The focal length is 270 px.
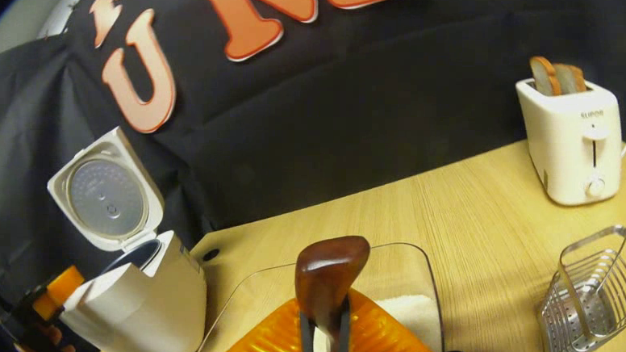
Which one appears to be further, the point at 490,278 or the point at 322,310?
the point at 490,278

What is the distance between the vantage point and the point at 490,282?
230mm

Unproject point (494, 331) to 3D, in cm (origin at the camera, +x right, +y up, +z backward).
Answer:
(18.7, -18.3, -17.0)

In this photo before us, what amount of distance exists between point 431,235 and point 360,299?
28.9 centimetres

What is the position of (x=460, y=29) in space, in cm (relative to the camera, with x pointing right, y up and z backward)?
(25.3, 29.3, -32.9)

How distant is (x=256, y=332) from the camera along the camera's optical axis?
0.09m

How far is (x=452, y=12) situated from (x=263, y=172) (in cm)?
54.3

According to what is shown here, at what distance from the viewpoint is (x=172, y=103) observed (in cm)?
50.9

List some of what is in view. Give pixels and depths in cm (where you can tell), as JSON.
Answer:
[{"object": "dark brown wooden spoon", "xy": [328, 276], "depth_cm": 8.9}, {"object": "light wooden table", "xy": [473, 224], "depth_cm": 33.5}, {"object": "clear glass tray", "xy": [401, 272]}]

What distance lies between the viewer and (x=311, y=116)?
489 mm

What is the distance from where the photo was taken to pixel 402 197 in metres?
0.49

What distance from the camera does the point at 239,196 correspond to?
2.099 ft

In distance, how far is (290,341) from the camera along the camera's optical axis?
84mm

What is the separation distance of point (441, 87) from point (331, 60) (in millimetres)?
208

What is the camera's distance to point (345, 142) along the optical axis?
0.51 metres

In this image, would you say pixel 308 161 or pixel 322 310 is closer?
pixel 322 310

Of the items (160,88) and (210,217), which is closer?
(160,88)

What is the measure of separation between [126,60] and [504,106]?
2.853ft
